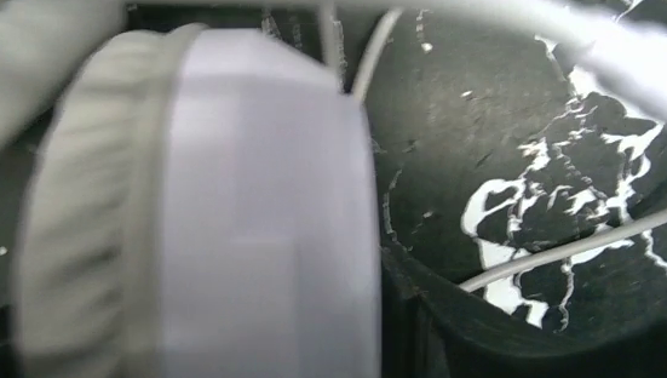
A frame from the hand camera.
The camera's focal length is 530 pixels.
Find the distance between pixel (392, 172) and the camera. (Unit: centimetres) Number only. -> 16.3
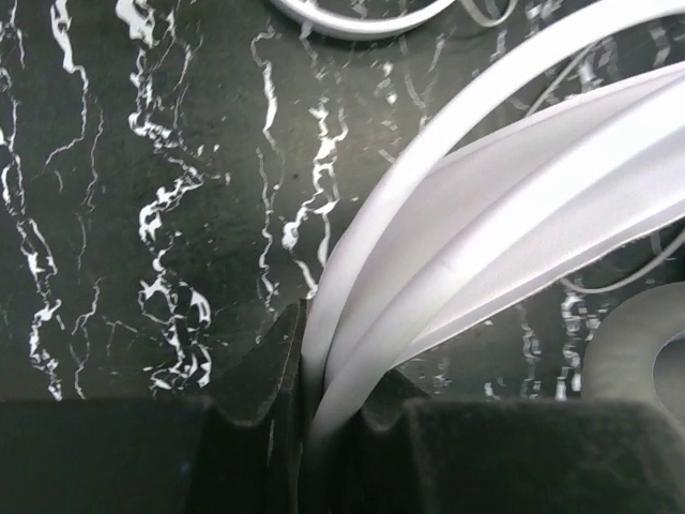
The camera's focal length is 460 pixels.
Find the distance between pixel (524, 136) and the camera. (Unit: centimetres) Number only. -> 10.2
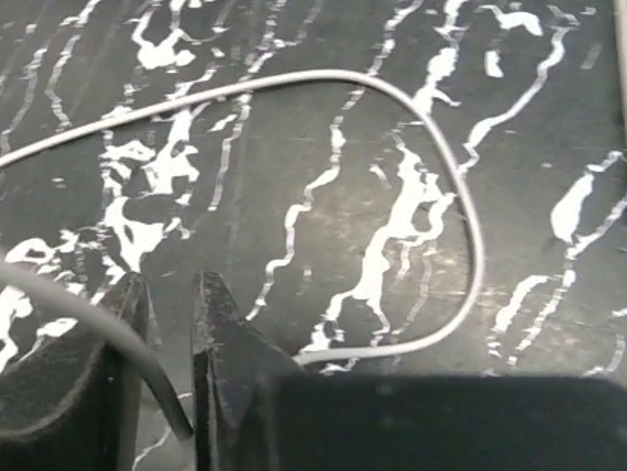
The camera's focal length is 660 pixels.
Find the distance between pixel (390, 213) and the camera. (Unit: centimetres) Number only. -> 27.5
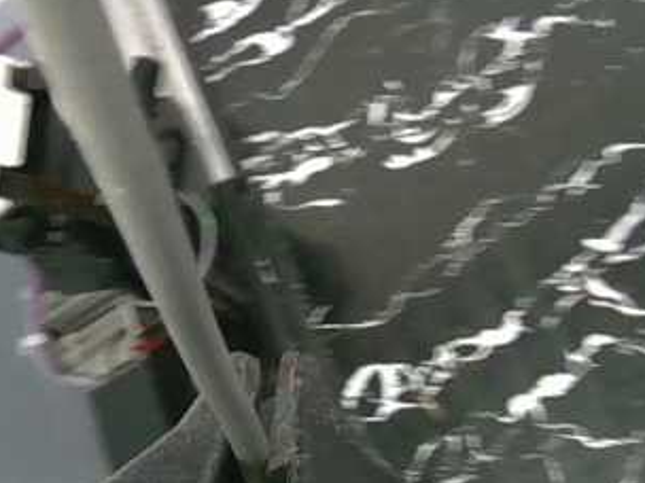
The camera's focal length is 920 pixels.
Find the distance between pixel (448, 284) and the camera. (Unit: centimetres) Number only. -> 43.5
